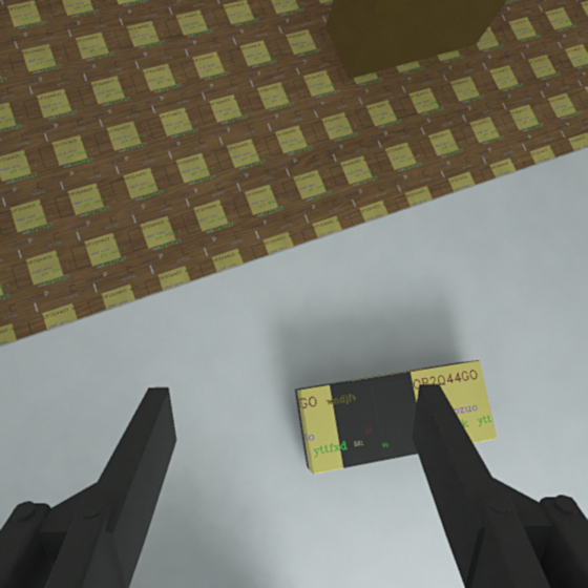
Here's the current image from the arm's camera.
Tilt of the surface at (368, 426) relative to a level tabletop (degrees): 0°
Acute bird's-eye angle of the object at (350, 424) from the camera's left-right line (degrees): 9°
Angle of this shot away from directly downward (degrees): 14°
